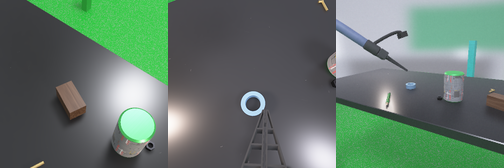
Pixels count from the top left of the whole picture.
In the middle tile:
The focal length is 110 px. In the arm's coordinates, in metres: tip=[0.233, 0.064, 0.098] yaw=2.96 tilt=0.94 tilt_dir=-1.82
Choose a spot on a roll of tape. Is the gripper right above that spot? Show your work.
Roll of tape: at (251, 95)
Spot straight below the gripper: (261, 114)
Error right in the picture ≈ -0.023 m
Error up in the picture ≈ 0.035 m
Picture right, in the arm's axes = (cos(yaw), sin(yaw)) = (cos(2.96), sin(2.96)) = (-0.984, 0.181)
Picture up, in the arm's axes = (-sin(yaw), cos(yaw)) = (-0.181, -0.984)
Move = error right * picture right + error up * picture up = -0.023 * (-0.984, 0.181) + 0.035 * (-0.181, -0.984) = (0.016, -0.039) m
New position = tip + move = (0.233, 0.064) + (0.016, -0.039) = (0.249, 0.025) m
Length of the move = sqrt(0.016^2 + (-0.039)^2) = 0.042 m
Lined up (within 0.02 m)? 0.042 >= 0.02, so no
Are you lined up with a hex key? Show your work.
Hex key: at (323, 4)
Spot straight below the gripper: (261, 114)
Error right in the picture ≈ 0.185 m
Error up in the picture ≈ 0.344 m
Picture right, in the arm's axes = (cos(yaw), sin(yaw)) = (cos(2.96), sin(2.96)) = (-0.984, 0.181)
Picture up, in the arm's axes = (-sin(yaw), cos(yaw)) = (-0.181, -0.984)
Move = error right * picture right + error up * picture up = 0.185 * (-0.984, 0.181) + 0.344 * (-0.181, -0.984) = (-0.244, -0.305) m
New position = tip + move = (0.233, 0.064) + (-0.244, -0.305) = (-0.011, -0.241) m
Length of the move = sqrt((-0.244)^2 + (-0.305)^2) = 0.391 m
Lined up (within 0.02 m)? 0.391 >= 0.02, so no
